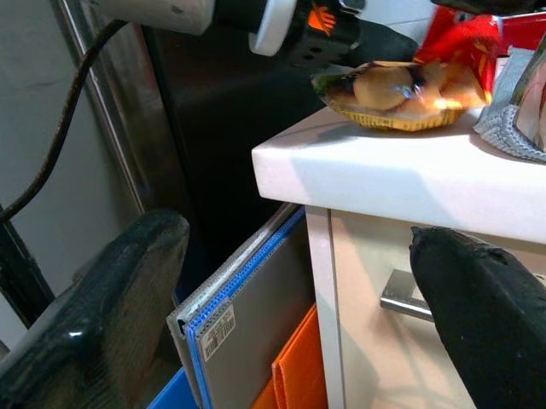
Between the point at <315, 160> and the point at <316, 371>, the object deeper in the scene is the point at <316, 371>.
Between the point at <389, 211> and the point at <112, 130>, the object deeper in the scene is the point at <112, 130>.
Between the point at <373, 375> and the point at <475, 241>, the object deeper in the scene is the point at <373, 375>.
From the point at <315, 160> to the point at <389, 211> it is two inches.
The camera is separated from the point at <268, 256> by eleven inches.
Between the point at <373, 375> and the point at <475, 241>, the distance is ten inches.
